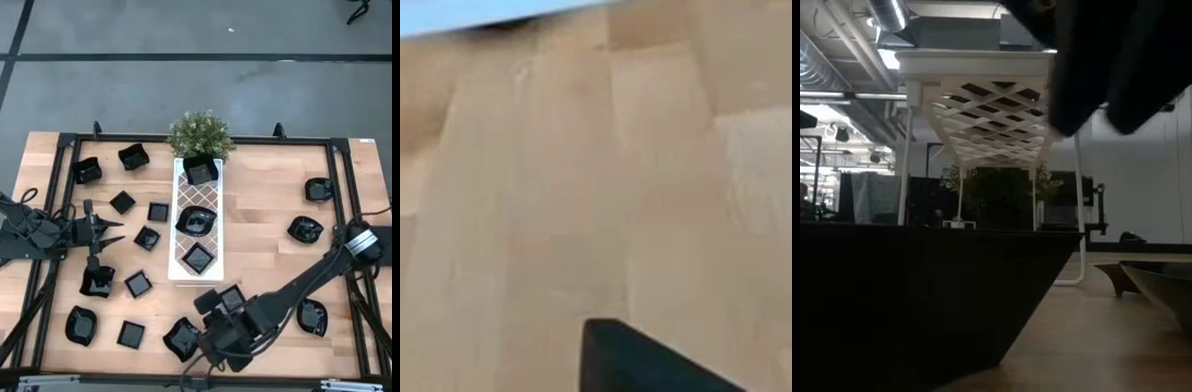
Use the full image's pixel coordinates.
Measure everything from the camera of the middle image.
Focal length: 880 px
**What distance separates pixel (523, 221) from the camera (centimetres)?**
40.1 cm.

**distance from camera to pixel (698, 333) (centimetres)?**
32.5 cm.

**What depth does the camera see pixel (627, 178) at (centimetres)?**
42.3 cm.

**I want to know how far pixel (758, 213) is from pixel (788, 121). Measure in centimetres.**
8.1 cm.

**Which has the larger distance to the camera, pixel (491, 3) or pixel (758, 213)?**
Pixel (758, 213).

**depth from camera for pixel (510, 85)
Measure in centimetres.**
53.3 cm.

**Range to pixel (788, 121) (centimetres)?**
44.9 cm.

